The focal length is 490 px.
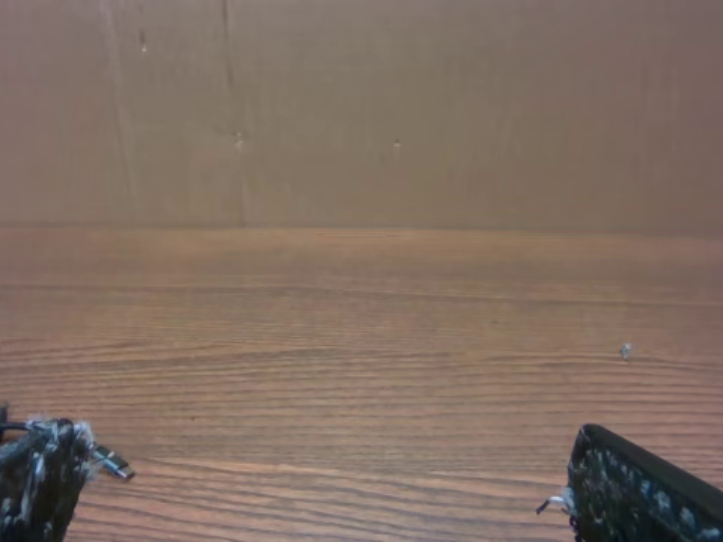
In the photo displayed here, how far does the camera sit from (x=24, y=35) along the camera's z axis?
0.527m

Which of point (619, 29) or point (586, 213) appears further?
point (586, 213)

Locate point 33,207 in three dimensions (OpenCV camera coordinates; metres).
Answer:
(-0.438, -0.086, 0.624)

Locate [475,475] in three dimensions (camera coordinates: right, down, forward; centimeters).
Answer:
(6.9, 12.5, 30.2)

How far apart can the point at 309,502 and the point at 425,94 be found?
0.439m

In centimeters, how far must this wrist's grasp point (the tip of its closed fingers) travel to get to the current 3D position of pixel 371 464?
23.0

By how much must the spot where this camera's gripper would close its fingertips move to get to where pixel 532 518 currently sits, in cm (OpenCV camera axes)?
(10.0, 10.4, 18.2)

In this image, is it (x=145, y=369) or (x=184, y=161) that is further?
(x=184, y=161)

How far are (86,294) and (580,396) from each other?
18.27 inches

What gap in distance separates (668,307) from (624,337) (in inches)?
3.01

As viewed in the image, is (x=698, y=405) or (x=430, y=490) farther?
(x=698, y=405)

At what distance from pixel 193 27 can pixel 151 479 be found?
18.14 inches

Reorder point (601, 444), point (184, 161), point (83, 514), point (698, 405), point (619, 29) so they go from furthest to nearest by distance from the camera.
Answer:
1. point (184, 161)
2. point (619, 29)
3. point (698, 405)
4. point (83, 514)
5. point (601, 444)

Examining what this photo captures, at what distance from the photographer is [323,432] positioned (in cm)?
33.1

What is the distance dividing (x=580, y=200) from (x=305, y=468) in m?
0.473

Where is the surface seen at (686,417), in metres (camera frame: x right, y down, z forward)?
(0.221, 0.100, 0.344)

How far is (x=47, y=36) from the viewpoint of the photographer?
52.7 cm

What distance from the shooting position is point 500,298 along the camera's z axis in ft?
1.571

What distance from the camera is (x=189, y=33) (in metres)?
0.525

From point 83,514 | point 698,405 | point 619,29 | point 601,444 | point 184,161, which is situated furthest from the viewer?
point 184,161

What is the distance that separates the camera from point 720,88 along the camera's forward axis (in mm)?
540

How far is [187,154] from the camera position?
0.588m

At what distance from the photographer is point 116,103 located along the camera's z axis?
1.838 ft

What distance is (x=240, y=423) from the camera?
0.337 metres

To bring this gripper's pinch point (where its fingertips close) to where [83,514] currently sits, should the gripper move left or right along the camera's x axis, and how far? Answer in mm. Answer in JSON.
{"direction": "left", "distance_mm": 156}

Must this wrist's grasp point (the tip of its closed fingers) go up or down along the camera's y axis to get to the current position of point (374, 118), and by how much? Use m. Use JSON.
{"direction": "up", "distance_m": 0.211}

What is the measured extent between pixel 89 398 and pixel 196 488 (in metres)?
0.129
